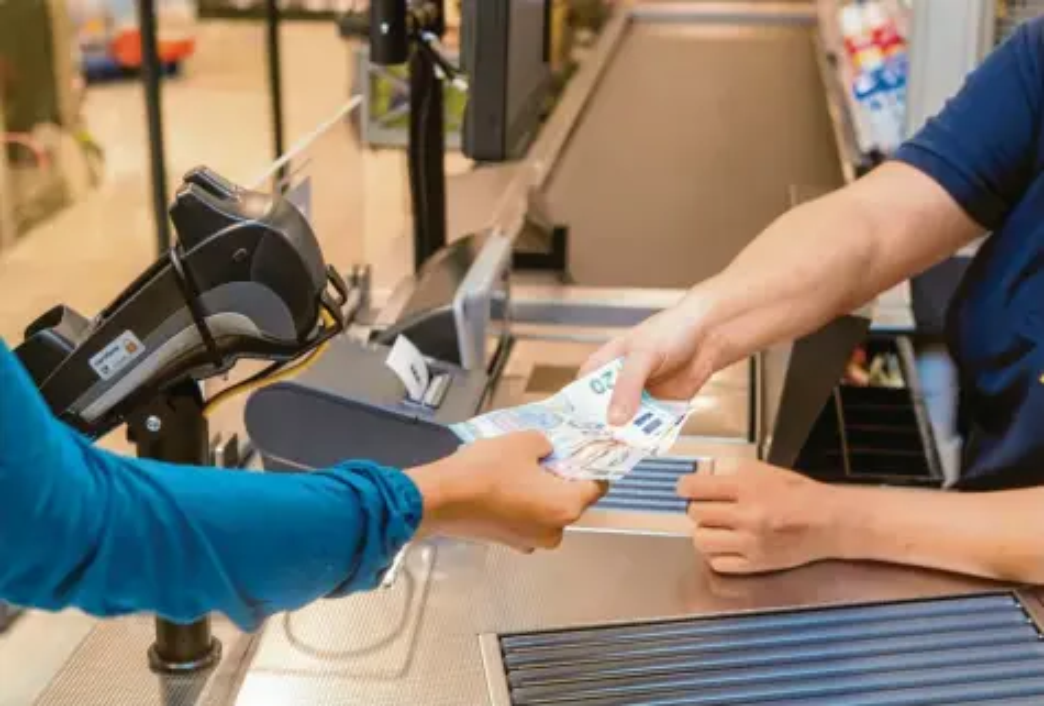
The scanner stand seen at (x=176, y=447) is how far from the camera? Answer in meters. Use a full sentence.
The range from the camera to the scanner stand seen at (x=176, y=447) is 1.256m.

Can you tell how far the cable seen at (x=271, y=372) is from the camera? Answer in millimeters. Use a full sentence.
The cable seen at (x=271, y=372) is at a depth of 1249mm.

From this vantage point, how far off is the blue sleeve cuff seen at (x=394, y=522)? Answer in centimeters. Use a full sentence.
The blue sleeve cuff seen at (x=394, y=522) appears at a camera distance of 110.7cm.

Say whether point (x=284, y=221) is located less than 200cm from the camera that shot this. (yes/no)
Yes

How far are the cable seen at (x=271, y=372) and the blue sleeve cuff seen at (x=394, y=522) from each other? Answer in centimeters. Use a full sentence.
The distance separating the cable seen at (x=271, y=372) and the blue sleeve cuff seen at (x=394, y=522) is roughly 17.9cm.

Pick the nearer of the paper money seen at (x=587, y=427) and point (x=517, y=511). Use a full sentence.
Comparing the paper money seen at (x=587, y=427) with point (x=517, y=511), the nearer to the camera is point (x=517, y=511).

